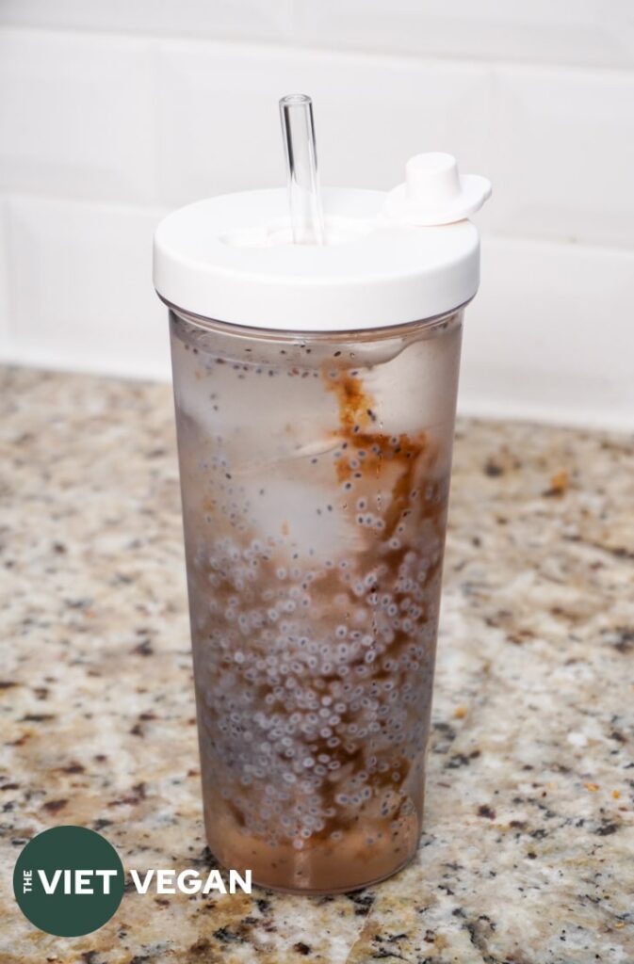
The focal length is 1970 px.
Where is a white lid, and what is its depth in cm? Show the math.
Location: (333, 273)
Opposite edges: (154, 273), (478, 238)
Apparent span = sqrt((478 - 154)^2 + (273 - 238)^2) = 326 px
Physical span: about 9.5 cm
Distance = focal length * physical span / apparent span = 1970 * 9.5 / 326 = 57.4 cm
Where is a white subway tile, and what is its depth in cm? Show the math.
Location: (343, 103)
Opposite edges: (160, 120), (487, 111)
Apparent span = sqrt((487 - 160)^2 + (120 - 111)^2) = 327 px
Physical span: about 15.5 cm
Distance = focal length * physical span / apparent span = 1970 * 15.5 / 327 = 93.4 cm
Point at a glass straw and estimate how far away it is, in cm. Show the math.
Location: (301, 168)
Opposite edges: (293, 93), (309, 242)
Apparent span = sqrt((309 - 293)^2 + (242 - 93)^2) = 150 px
Physical span: about 4.6 cm
Distance = focal length * physical span / apparent span = 1970 * 4.6 / 150 = 60.4 cm
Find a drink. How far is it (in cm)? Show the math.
Location: (317, 509)
Opposite edges: (300, 98), (306, 891)
Apparent span = sqrt((306 - 300)^2 + (891 - 98)^2) = 793 px
Physical span: about 24.1 cm
Distance = focal length * physical span / apparent span = 1970 * 24.1 / 793 = 59.9 cm
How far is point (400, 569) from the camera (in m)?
0.607
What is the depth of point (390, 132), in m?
0.929
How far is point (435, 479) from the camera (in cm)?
60.8
